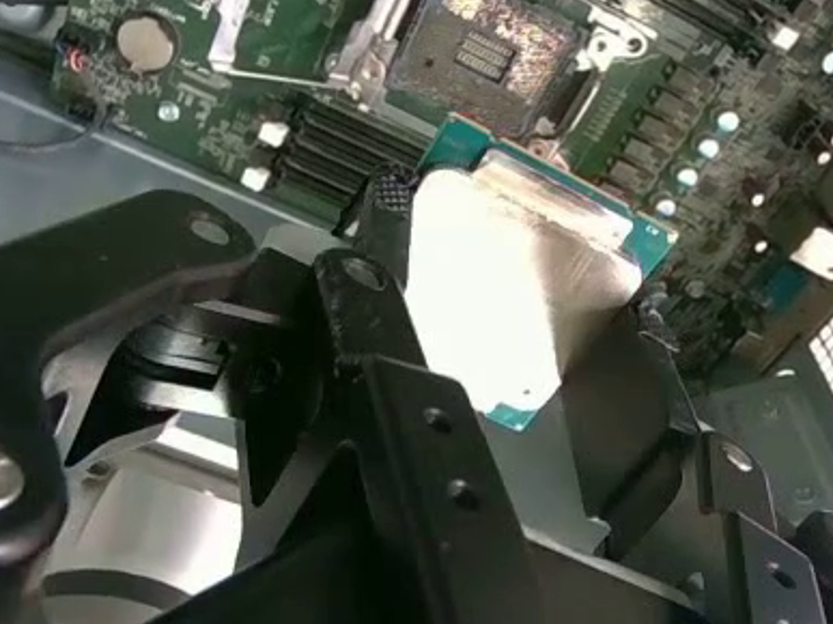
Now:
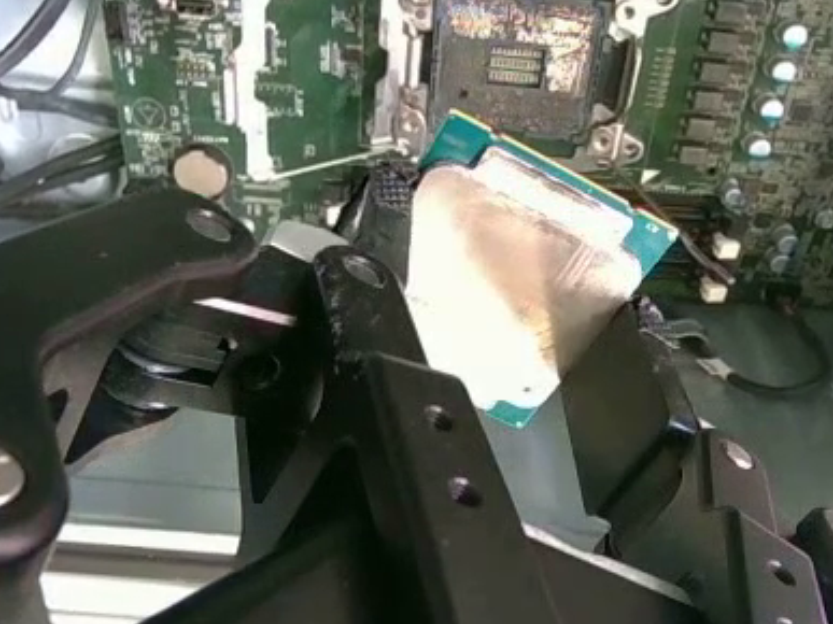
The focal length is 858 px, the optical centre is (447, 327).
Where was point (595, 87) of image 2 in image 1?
[547, 101]
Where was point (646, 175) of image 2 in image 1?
hidden
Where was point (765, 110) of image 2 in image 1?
[680, 176]
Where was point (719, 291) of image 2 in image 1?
hidden
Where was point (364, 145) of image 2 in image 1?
[319, 75]
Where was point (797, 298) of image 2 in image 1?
hidden
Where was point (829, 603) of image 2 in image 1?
on the gripper
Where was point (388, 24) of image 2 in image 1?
out of view
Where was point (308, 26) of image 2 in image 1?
out of view
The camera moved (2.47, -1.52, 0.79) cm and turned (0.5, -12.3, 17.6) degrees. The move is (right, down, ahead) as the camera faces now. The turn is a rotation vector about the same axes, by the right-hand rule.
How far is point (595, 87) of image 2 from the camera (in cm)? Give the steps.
In image 1: (547, 101)
Lens distortion: small
Corrected for the turn = (547, 101) rotated by (-0.5, 12.3, -17.6) degrees = (661, 51)
Disparity in x = 661 - 595 = 66 px
Pixels from centre = 661 - 447 = 214 px
Depth = (focal length * move right - pixels from centre * move ahead) / disparity = (858 * 2.47 - 214 * 0.79) / 66 = (2119.26 - 169.06) / 66 = 1950.2 / 66 = 29.5 cm
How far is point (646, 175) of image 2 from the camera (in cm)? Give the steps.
In image 1: hidden, so can't triangulate
Depth by eye ~ 32.3 cm
